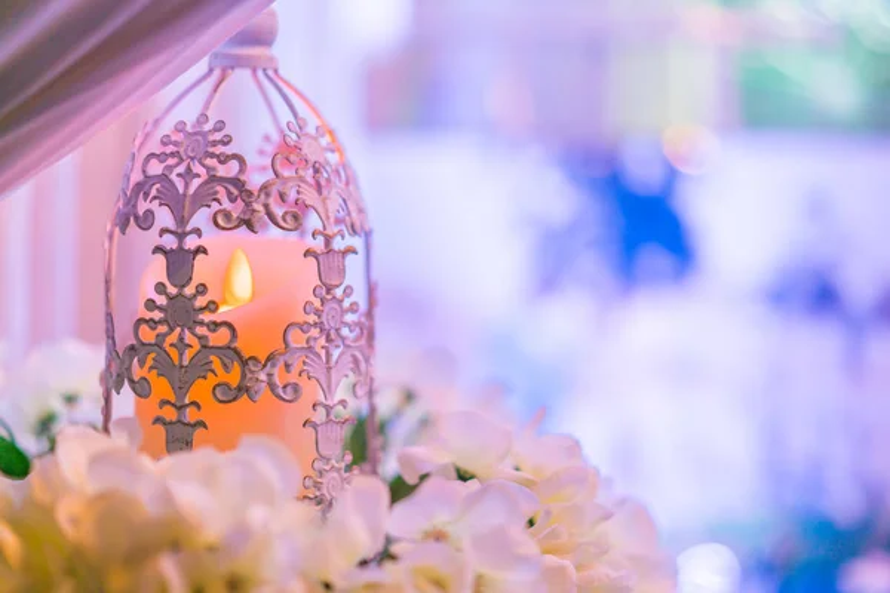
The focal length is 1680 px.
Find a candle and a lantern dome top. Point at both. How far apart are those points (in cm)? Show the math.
Candle: pixel (258, 325), depth ≈ 80.1 cm
Lantern dome top: pixel (249, 45), depth ≈ 82.9 cm
Offset in the image plane ≈ 13.8 cm
Depth offset = 82.9 - 80.1 = 2.8 cm
Straight-line distance = sqrt(offset in the image plane^2 + depth offset^2) = sqrt(13.8^2 + 2.8^2) = 14.1 cm
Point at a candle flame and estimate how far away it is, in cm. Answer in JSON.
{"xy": [238, 282], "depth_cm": 82.0}
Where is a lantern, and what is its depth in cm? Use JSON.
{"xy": [242, 273], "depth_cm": 82.3}
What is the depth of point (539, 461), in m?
0.80
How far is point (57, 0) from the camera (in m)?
0.71
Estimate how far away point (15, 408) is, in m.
0.91
